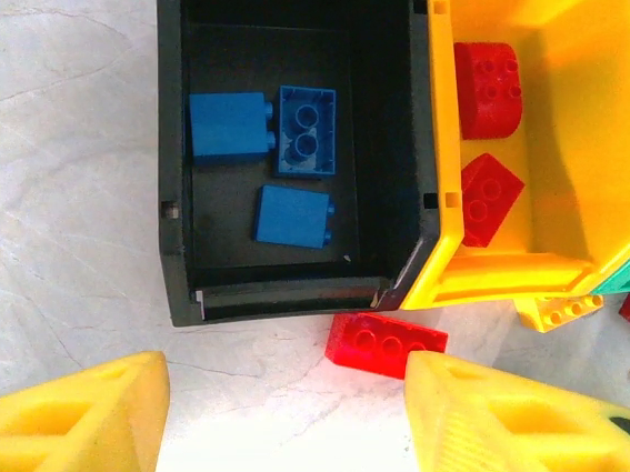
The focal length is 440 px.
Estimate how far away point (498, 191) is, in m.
0.259
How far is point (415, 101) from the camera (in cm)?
19.4
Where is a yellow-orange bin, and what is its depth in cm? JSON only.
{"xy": [590, 153], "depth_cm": 24.2}
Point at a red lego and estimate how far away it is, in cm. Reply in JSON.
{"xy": [385, 342], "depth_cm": 24.5}
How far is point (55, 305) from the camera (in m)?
0.234
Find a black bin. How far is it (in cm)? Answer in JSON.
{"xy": [185, 164], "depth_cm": 19.0}
